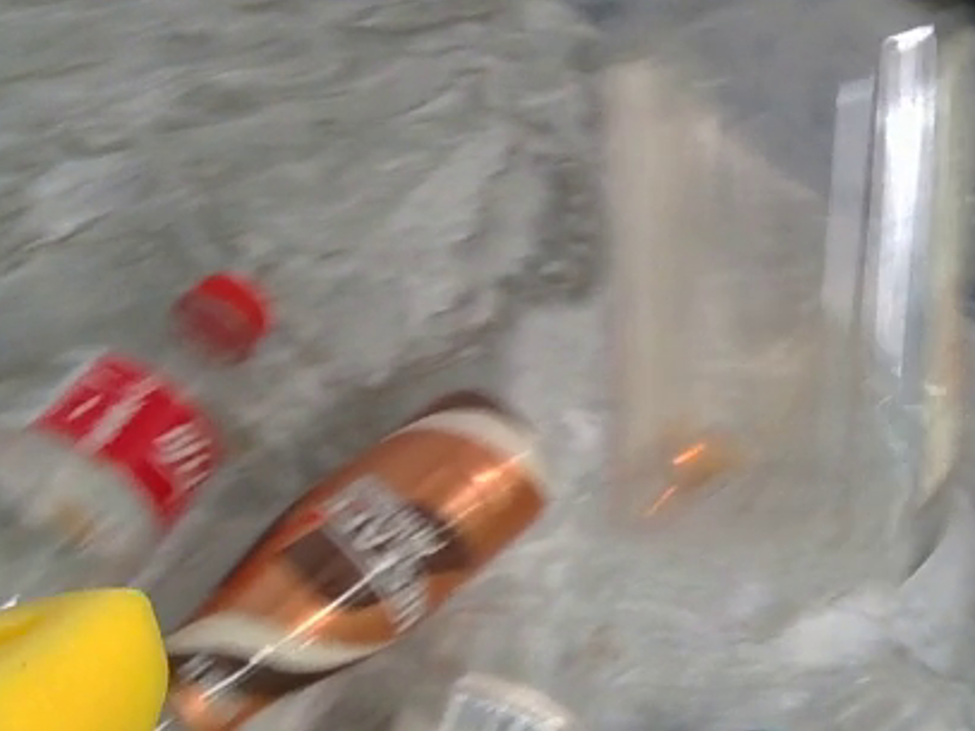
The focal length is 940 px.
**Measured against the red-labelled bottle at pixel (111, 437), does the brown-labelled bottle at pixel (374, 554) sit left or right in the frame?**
Right.

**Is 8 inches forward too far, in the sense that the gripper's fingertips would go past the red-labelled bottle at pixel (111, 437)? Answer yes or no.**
Yes.

